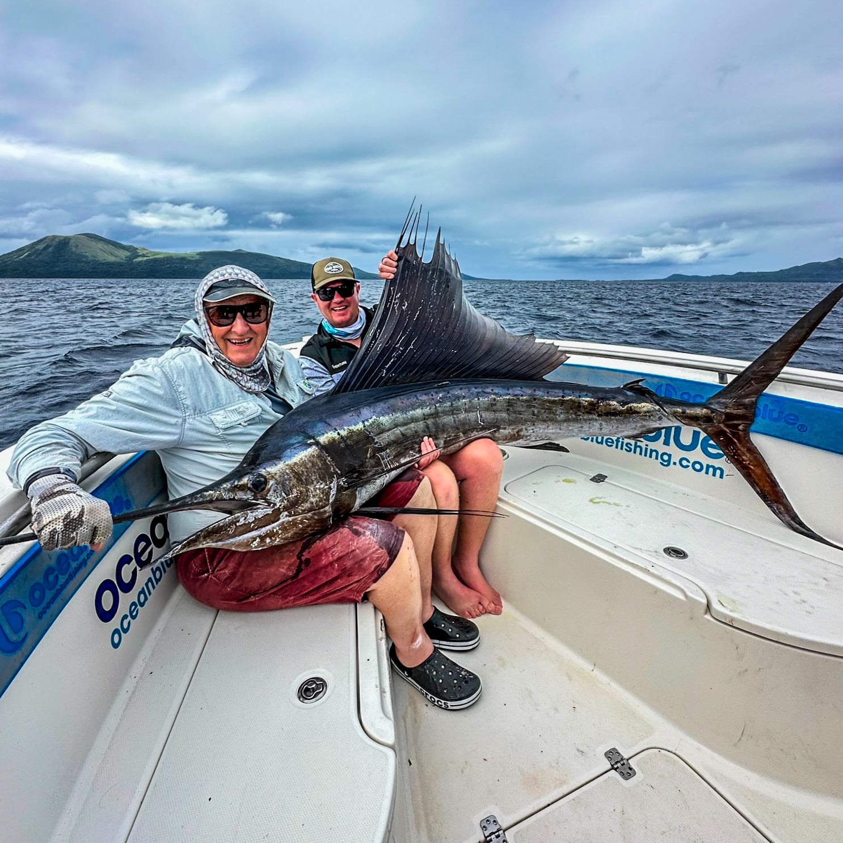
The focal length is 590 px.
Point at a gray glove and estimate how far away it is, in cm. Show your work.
Position in the image: (67, 513)
Endpoints: (27, 489), (108, 538)
Size in the image = √((108 − 27)² + (538 − 489)²) = 95 px
Actual size ≈ 16.5 cm
Depth = focal length × actual size / size in the image = 590 × 16.5 / 95 = 102.5 cm
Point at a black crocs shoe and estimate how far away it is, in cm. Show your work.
Position in the image: (441, 680)
Endpoints: (390, 658), (479, 695)
Size in the image = √((479 − 390)² + (695 − 658)²) = 96 px
Actual size ≈ 23.7 cm
Depth = focal length × actual size / size in the image = 590 × 23.7 / 96 = 145.7 cm
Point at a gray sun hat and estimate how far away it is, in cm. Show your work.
Position in the image: (234, 285)
Endpoints: (204, 281), (265, 286)
Size in the image = √((265 − 204)² + (286 − 281)²) = 61 px
Actual size ≈ 14.9 cm
Depth = focal length × actual size / size in the image = 590 × 14.9 / 61 = 144.1 cm
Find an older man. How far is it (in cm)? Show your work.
Position in the image: (211, 444)
Endpoints: (113, 387), (480, 687)
Size in the image = √((480 − 113)² + (687 − 387)²) = 474 px
Actual size ≈ 109.6 cm
Depth = focal length × actual size / size in the image = 590 × 109.6 / 474 = 136.4 cm
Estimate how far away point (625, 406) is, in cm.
176.1
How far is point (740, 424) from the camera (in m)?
1.661
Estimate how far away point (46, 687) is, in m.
1.033
